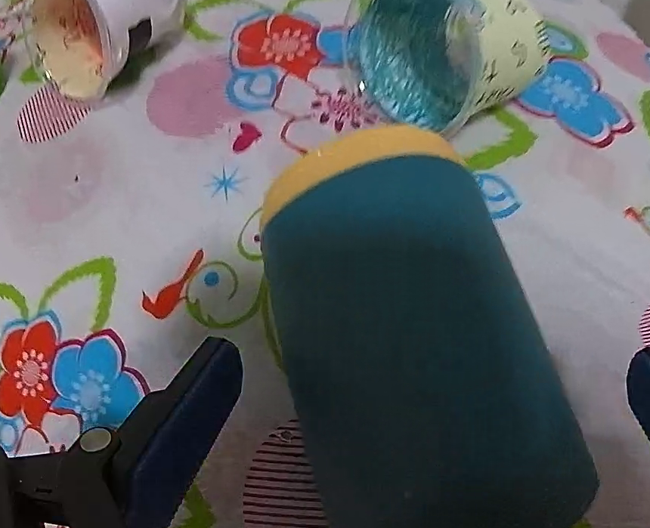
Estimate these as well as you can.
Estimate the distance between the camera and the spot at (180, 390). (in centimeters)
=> Roughly 9.6 cm.
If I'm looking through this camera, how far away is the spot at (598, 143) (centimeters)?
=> Roughly 20.5 cm.
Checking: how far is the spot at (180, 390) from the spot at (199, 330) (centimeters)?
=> Roughly 6.0 cm.
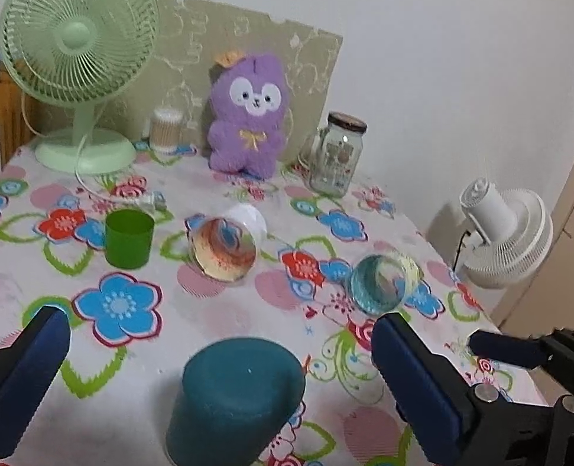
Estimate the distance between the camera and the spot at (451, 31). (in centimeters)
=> Roughly 69.9 cm.
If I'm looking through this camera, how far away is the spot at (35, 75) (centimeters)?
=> Roughly 34.8 cm.
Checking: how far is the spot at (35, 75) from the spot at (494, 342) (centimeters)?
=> Roughly 55.5 cm.
